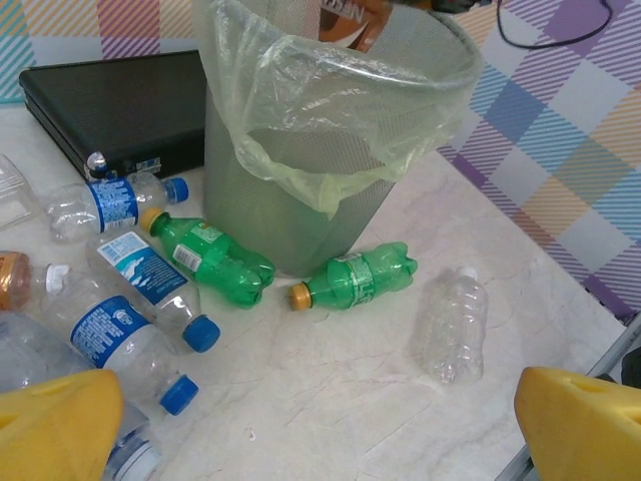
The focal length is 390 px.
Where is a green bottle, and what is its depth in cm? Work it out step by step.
Pixel: (353, 280)
Endpoints: (344, 256), (360, 303)
Apparent span = √((360 − 344)² + (303 − 256)²) = 50 px
Real span ≈ 5.7 cm
Distance from the camera = focal length × real span ÷ apparent span = 390 × 5.7 ÷ 50 = 44.5 cm
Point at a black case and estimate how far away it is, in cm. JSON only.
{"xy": [125, 115], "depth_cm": 49.5}
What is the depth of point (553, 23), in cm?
65.8
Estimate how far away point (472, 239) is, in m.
0.649
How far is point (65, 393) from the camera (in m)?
0.076
